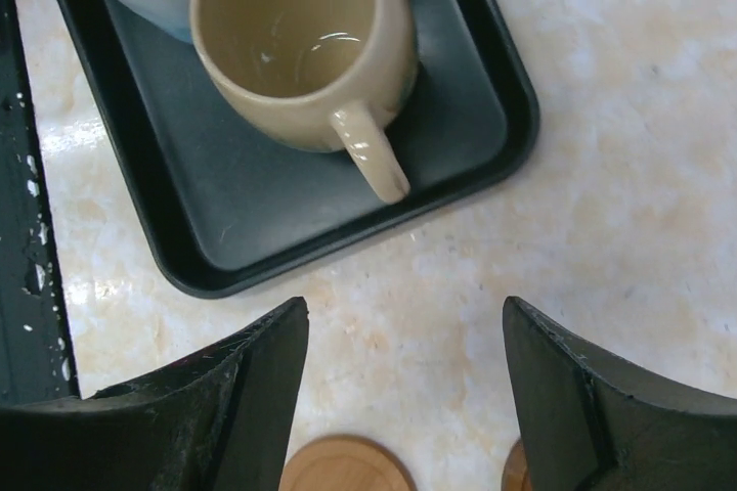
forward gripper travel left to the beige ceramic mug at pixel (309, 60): 165 millimeters
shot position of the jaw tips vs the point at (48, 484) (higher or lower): higher
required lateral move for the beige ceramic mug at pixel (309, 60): left
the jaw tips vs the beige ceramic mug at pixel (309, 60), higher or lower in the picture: lower
